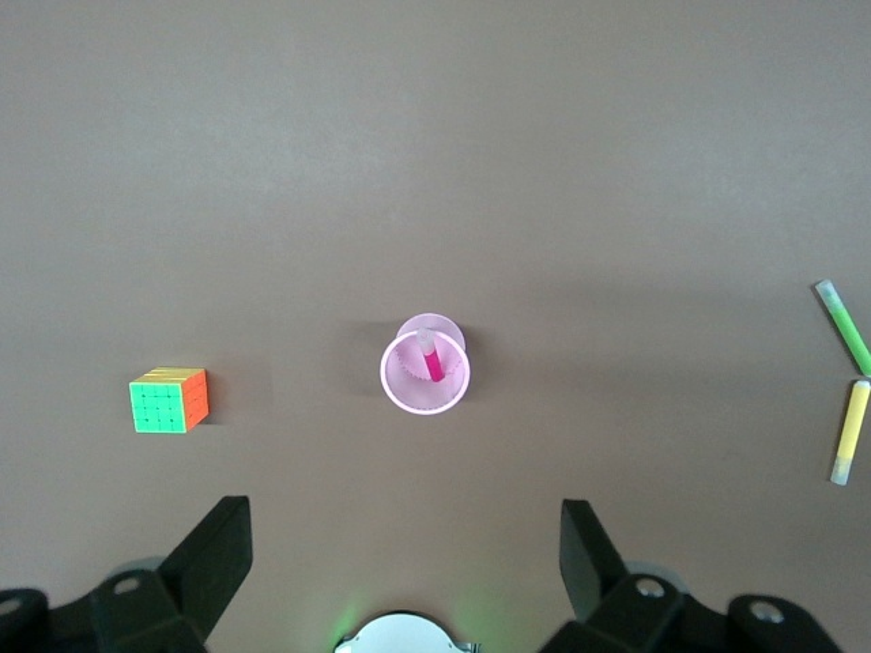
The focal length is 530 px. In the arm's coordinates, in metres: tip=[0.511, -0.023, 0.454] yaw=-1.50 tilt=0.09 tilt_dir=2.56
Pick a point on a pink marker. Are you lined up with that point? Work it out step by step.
Pink marker: pixel (425, 336)
Spot straight below the gripper: (448, 337)
Offset right in the picture ~ -0.023 m
Offset up in the picture ~ 0.000 m
Picture right, in the arm's axes = (cos(yaw), sin(yaw)) = (cos(-1.50), sin(-1.50)) = (0.071, -0.997)
Picture up, in the arm's axes = (-sin(yaw), cos(yaw)) = (0.997, 0.071)
Move = offset right * picture right + offset up * picture up = -0.023 * (0.071, -0.997) + 0.000 * (0.997, 0.071) = (-0.002, 0.023) m
Goal = tip + move = (0.511, -0.023) + (-0.002, 0.023) = (0.509, 0.000) m
Distance to move = sqrt((-0.002)**2 + 0.023**2) = 0.023 m
Lined up (within 0.02 m)? 0.023 >= 0.02, so no
